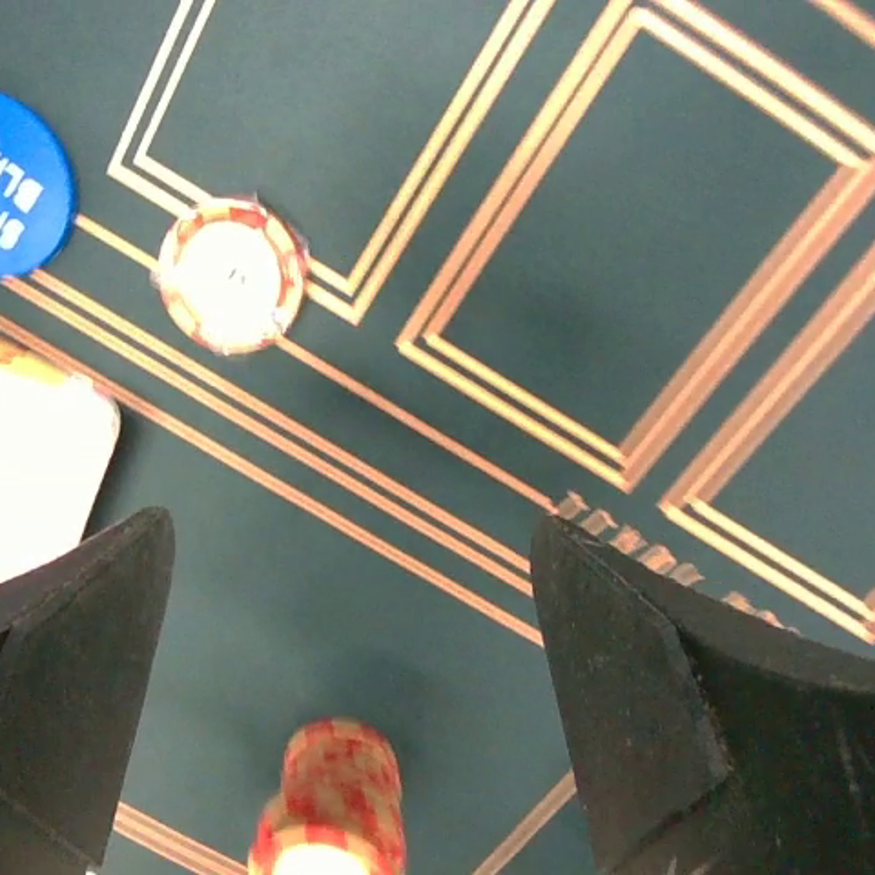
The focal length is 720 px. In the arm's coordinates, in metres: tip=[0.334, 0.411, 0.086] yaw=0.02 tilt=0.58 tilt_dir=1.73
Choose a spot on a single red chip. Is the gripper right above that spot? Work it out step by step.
Single red chip: pixel (232, 274)
Going straight down, the gripper lands at: (376, 434)
Offset right in the picture ~ -0.039 m
Offset up in the picture ~ 0.047 m
Picture right, in the arm's axes = (cos(yaw), sin(yaw)) = (cos(0.02), sin(0.02)) = (1.000, 0.020)
Picture up, in the arm's axes = (-sin(yaw), cos(yaw)) = (-0.020, 1.000)
Move = offset right * picture right + offset up * picture up = -0.039 * (1.000, 0.020) + 0.047 * (-0.020, 1.000) = (-0.040, 0.046) m
Goal = tip + move = (0.334, 0.411) + (-0.040, 0.046) = (0.294, 0.457) m
Distance to move = sqrt((-0.040)**2 + 0.046**2) = 0.061 m
Lined up (within 0.02 m)? 0.061 >= 0.02, so no
